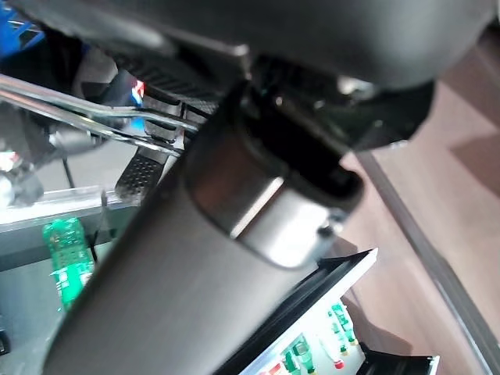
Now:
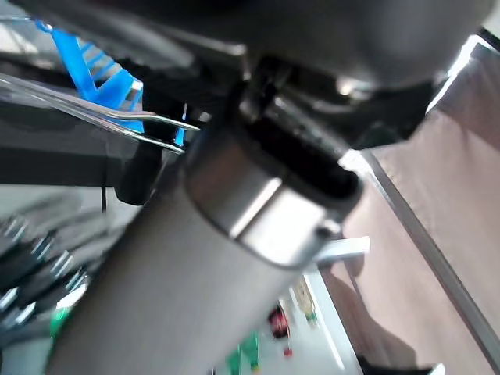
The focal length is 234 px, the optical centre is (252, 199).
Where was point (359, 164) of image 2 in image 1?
hidden
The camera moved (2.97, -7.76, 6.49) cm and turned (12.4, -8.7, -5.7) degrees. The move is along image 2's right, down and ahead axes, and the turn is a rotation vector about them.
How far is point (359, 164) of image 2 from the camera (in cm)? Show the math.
Same point in image 1: hidden, so can't triangulate
Depth by eye ≈ 111.1 cm
